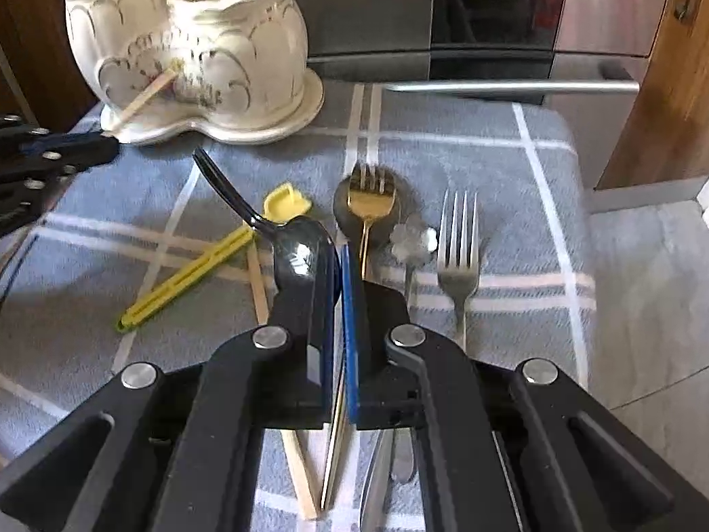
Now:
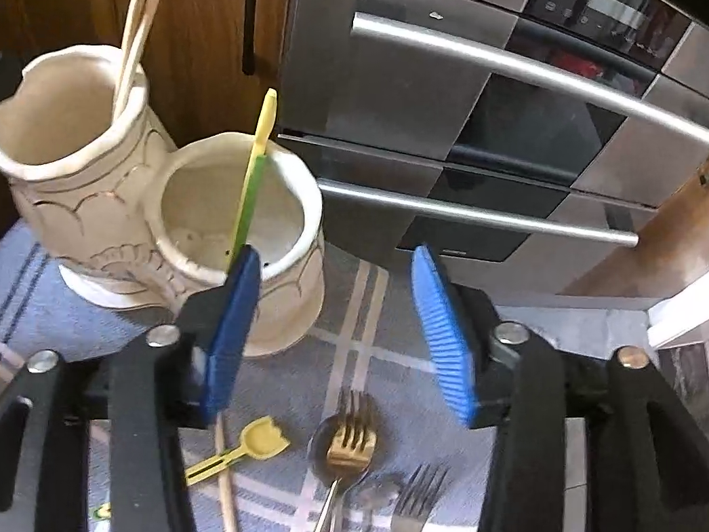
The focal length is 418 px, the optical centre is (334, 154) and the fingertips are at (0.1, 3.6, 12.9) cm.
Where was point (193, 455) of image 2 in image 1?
[219, 235]
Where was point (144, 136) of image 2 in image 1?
out of view
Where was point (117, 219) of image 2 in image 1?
[147, 10]
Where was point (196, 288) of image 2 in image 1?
[206, 30]
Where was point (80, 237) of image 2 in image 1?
[120, 26]
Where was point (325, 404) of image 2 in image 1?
[344, 177]
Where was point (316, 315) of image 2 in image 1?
[318, 104]
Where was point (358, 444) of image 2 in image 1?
[377, 186]
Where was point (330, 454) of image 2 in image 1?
[351, 198]
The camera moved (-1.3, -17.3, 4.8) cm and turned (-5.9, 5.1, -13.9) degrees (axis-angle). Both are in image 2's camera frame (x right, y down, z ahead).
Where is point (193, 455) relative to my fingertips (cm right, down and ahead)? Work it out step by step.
In image 1: (219, 235)
Lens distortion: too large to triangulate
Estimated depth ≈ 19.3 cm
Right of the camera ≈ -8.5 cm
Down from the camera ≈ 18.2 cm
From the fingertips = (right, down, depth) - fingertips = (-8.5, 18.2, 19.3) - (0.1, 3.6, 12.9) = (-8.6, 14.6, 6.4) cm
Between the fingers? no
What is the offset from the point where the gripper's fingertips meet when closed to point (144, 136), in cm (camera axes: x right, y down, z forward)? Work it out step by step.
In image 1: out of view, so can't triangulate
Estimated depth ≈ 17.5 cm
Right of the camera ≈ -8.6 cm
Down from the camera ≈ -0.8 cm
From the fingertips = (right, down, depth) - fingertips = (-8.6, -0.8, 17.5) - (0.1, 3.6, 12.9) = (-8.7, -4.4, 4.6) cm
Between the fingers? no
